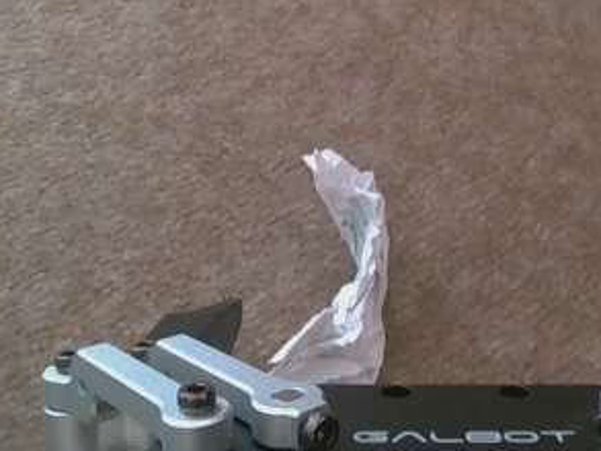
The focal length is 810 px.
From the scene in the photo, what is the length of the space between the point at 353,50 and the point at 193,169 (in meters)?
0.069

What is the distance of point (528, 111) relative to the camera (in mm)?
255

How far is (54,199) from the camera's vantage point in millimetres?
255

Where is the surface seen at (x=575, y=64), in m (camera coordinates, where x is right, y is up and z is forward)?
(0.094, 0.055, 0.262)

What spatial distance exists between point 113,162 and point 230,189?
0.127ft

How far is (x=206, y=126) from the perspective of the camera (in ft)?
0.862

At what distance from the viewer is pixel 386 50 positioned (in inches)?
10.68

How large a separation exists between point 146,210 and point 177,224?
0.036 feet

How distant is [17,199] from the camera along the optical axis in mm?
256

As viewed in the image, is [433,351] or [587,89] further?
[587,89]

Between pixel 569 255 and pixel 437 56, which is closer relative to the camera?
pixel 569 255

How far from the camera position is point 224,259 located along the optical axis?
0.241m

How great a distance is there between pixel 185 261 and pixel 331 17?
0.101 m

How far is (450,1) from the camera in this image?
0.279 metres

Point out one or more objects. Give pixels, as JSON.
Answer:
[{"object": "white scrap", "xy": [368, 277]}]

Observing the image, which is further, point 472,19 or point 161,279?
point 472,19

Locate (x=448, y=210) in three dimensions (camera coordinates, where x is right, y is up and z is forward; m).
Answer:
(0.045, 0.005, 0.243)

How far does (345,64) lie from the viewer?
0.270 metres
